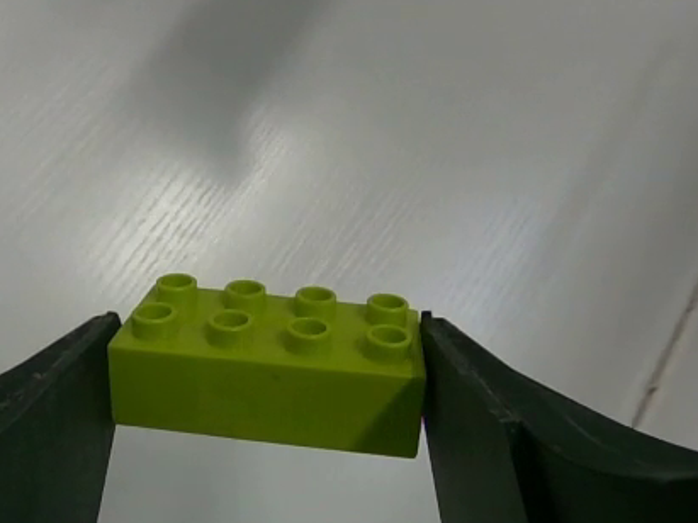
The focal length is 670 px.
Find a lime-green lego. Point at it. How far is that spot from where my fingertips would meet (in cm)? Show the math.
Where the fingertips would meet: at (268, 333), depth: about 14.9 cm
Lime-green lego: at (236, 360), depth: about 13.1 cm
Ahead = object depth - fingertip depth = 13.1 - 14.9 = -1.8 cm
Right of the fingertips: about -0.5 cm
Down from the fingertips: about 0.3 cm
Straight-line distance = sqrt(ahead^2 + right^2 + down^2) = sqrt((-1.8)^2 + (-0.5)^2 + 0.3^2) = 1.9 cm
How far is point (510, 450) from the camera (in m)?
0.08
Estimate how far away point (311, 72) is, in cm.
34.4
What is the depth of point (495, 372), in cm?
10.6
